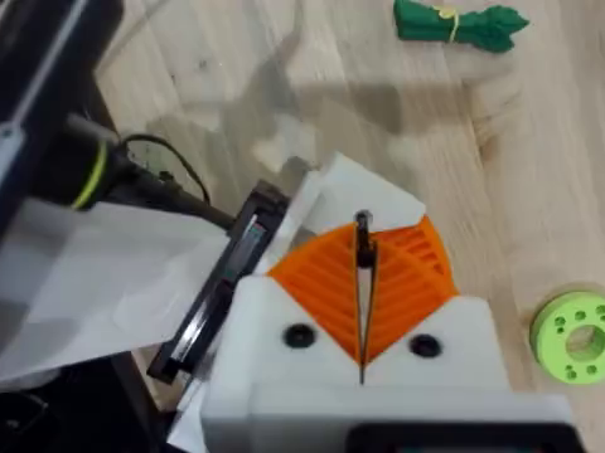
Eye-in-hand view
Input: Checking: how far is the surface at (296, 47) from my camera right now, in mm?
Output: The surface at (296, 47) sits about 376 millimetres away.
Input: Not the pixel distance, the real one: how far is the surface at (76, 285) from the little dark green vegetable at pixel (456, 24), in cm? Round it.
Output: Approximately 32 centimetres.
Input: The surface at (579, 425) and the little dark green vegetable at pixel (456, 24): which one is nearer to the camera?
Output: The little dark green vegetable at pixel (456, 24), it seems.
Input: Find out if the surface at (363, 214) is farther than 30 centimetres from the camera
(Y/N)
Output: N
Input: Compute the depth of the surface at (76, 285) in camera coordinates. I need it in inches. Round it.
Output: The surface at (76, 285) sits about 6 inches away.
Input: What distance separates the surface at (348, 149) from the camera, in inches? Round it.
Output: 15 inches from the camera.
